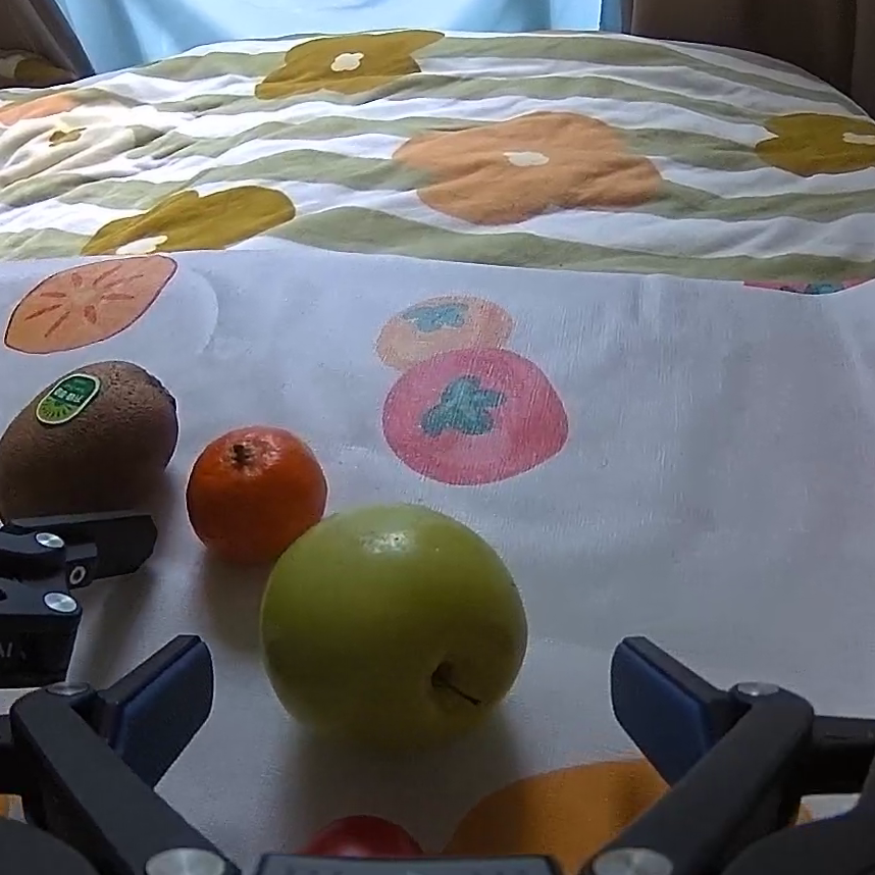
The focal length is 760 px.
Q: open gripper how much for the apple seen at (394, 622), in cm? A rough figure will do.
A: 5 cm.
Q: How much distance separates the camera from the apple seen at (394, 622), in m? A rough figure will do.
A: 0.12 m.
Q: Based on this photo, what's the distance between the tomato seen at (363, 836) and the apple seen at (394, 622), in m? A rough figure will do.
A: 0.05 m.
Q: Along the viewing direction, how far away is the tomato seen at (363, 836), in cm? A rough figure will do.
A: 13 cm.
